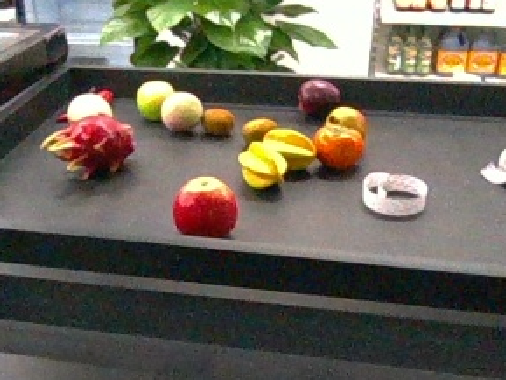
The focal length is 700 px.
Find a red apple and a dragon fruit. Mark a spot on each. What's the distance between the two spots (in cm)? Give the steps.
Red apple: pixel (205, 207), depth ≈ 99.7 cm
Dragon fruit: pixel (93, 144), depth ≈ 118.5 cm
Offset across the image ≈ 22.5 cm
Depth offset = 118.5 - 99.7 = 18.8 cm
Distance = √(offset across the image² + depth offset²) = √(22.5² + 18.8²) = 29.3 cm
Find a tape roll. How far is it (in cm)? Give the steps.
Position in the image: (396, 197)
Edges: (363, 191), (426, 200)
Apparent size = √((426 - 363)² + (200 - 191)²) = 64 px
True size ≈ 9.9 cm
Distance = focal length · true size / apparent size = 700 · 9.9 / 64 = 108.3 cm
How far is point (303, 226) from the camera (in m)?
1.062
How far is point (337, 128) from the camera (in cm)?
124.2
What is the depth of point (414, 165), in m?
1.252
